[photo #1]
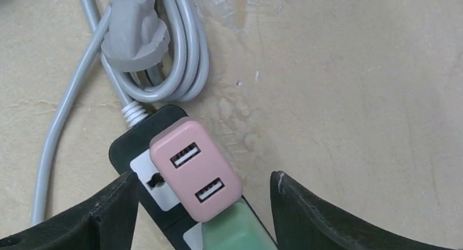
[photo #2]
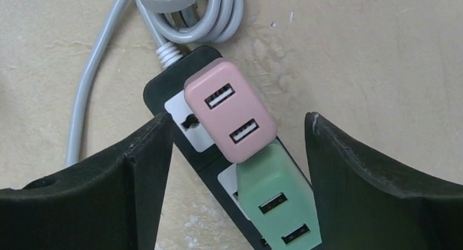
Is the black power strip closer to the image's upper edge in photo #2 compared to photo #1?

yes

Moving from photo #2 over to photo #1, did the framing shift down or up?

up

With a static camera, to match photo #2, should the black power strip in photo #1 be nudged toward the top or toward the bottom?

toward the top

